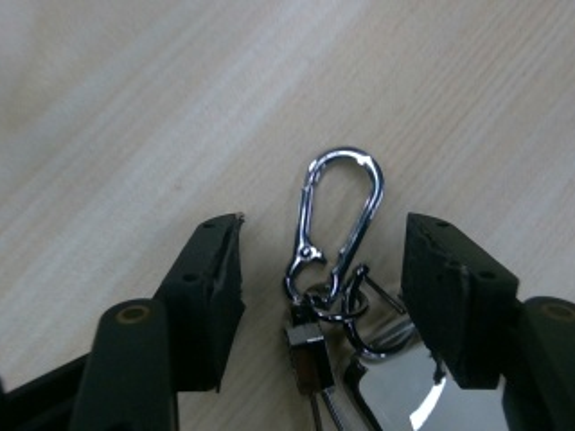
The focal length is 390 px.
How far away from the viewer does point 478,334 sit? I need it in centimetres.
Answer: Roughly 6.9 cm
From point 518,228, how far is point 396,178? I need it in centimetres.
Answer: Roughly 4.1 cm
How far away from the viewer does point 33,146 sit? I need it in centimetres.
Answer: Roughly 11.2 cm
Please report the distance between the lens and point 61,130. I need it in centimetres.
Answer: Roughly 11.2 cm
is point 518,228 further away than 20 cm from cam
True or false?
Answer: False
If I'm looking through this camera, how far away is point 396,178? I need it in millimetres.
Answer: Roughly 117 mm
